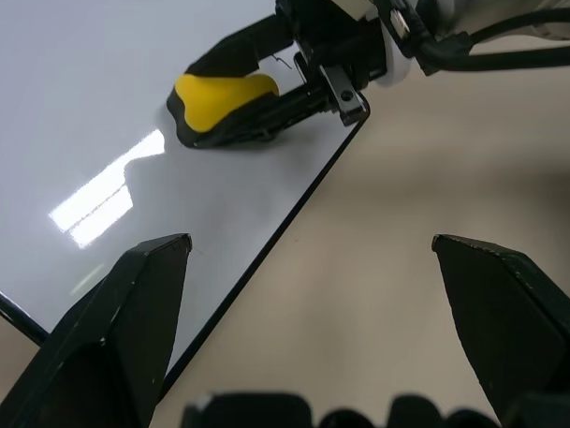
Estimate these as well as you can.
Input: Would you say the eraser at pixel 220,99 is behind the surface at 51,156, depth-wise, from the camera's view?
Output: yes
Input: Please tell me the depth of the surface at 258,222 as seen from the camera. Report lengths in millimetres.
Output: ~212 millimetres
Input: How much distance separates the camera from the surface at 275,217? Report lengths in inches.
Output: ~8.7 inches
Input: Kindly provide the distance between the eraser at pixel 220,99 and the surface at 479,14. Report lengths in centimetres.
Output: ~13.5 centimetres
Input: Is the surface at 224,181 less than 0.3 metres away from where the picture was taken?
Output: yes
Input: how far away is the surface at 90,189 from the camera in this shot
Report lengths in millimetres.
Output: ~167 millimetres
